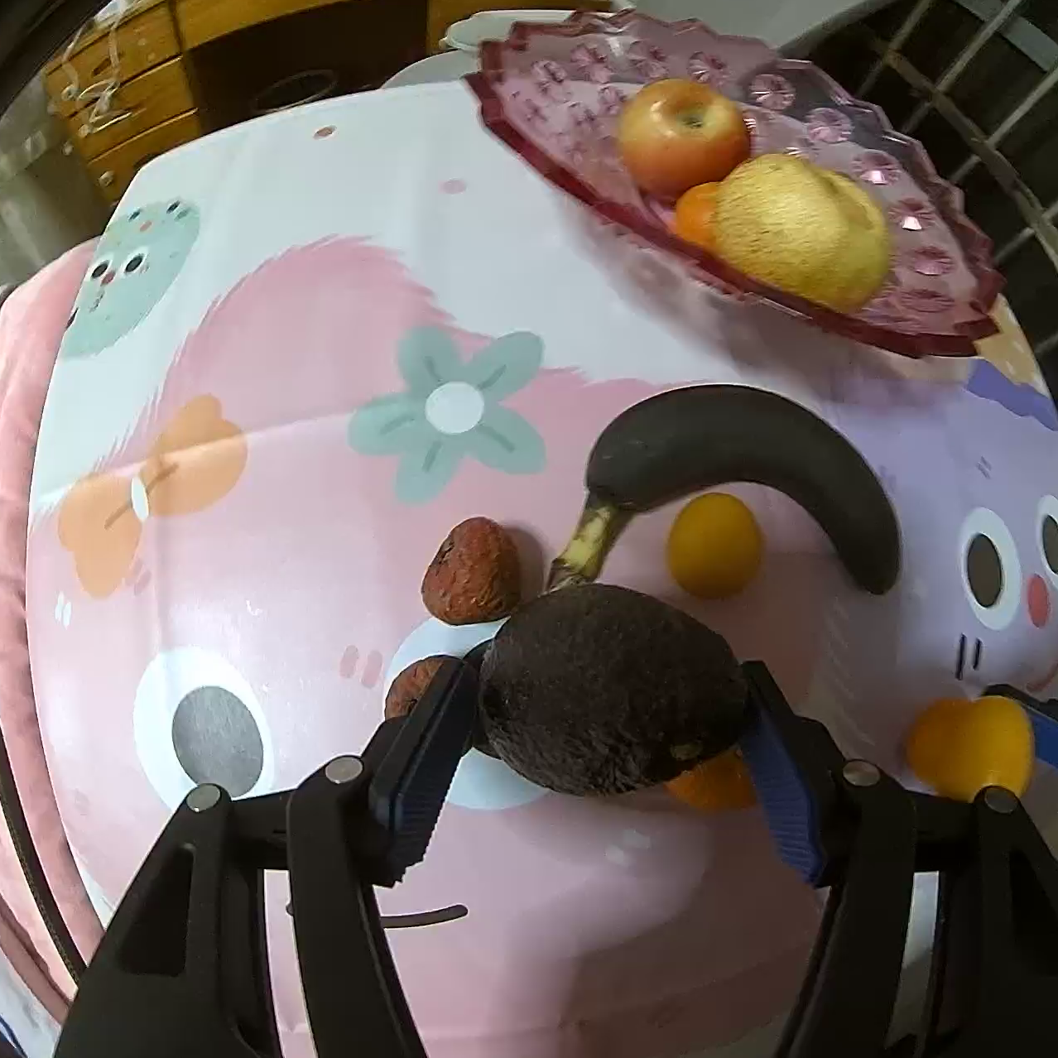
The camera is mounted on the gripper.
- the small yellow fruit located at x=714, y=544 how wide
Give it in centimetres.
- 3.2 cm wide.
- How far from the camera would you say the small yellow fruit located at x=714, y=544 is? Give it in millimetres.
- Its depth is about 158 mm.
